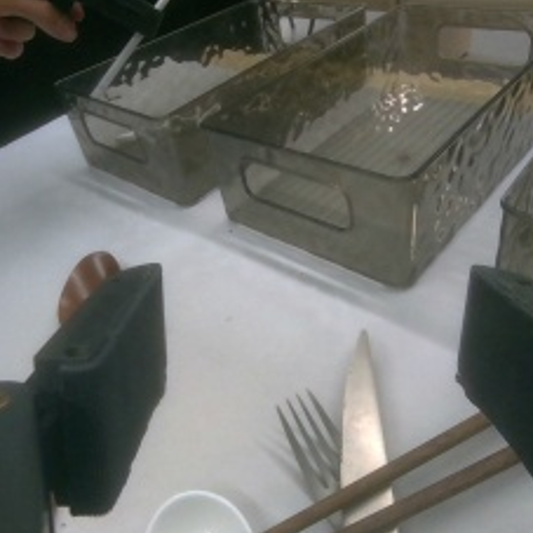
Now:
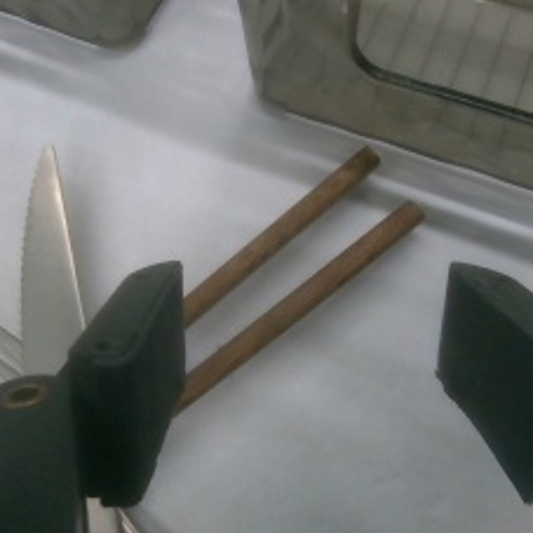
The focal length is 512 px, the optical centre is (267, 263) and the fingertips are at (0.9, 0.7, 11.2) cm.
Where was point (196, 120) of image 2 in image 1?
[447, 334]
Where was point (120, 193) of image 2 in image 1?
[398, 368]
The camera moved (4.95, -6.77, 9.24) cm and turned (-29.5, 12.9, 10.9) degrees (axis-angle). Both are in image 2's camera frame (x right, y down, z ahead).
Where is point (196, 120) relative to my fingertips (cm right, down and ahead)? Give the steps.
In image 1: (447, 334)
Lens distortion: small
Corrected for the turn = (447, 334) rotated by (29.5, -12.9, -10.9) degrees = (316, 38)
Parallax in x = 316 - 196 = 120 px
Pixels from centre = 316 - 267 = 49 px
Depth = (focal length · move right - pixels from centre · move ahead) / parallax = (512 · 4.95 - 49 · 9.24) / 120 = (2534.4 - 452.76) / 120 = 2081.64 / 120 = 17.3 cm
Right of the camera = (x - centre x) · depth / focal length = (196 - 267) · 17.3 / 512 = -2.4 cm
Down from the camera = (y - centre y) · depth / focal length = (120 - 263) · 17.3 / 512 = -4.8 cm
Offset = (right, down, depth) - fingertips = (-2.4, -4.8, 17.3) - (0.9, 0.7, 11.2) = (-3.3, -5.5, 6.1) cm
Would closing now pinch that exact spot? no
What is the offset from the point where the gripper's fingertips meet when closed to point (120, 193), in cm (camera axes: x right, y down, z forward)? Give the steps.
In image 1: (398, 368)
Lens distortion: small
Corrected for the turn = (398, 368) rotated by (29.5, -12.9, -10.9) degrees = (272, 83)
Parallax in x = 272 - 120 = 152 px
Pixels from centre = 272 - 267 = 5 px
Depth = (focal length · move right - pixels from centre · move ahead) / parallax = (512 · 4.95 - 5 · 9.24) / 152 = (2534.4 - 46.2) / 152 = 2488.2 / 152 = 16.4 cm
Right of the camera = (x - centre x) · depth / focal length = (120 - 267) · 16.4 / 512 = -4.7 cm
Down from the camera = (y - centre y) · depth / focal length = (193 - 263) · 16.4 / 512 = -2.2 cm
Offset = (right, down, depth) - fingertips = (-4.7, -2.2, 16.4) - (0.9, 0.7, 11.2) = (-5.6, -2.9, 5.2) cm
Would closing now pinch that exact spot? no
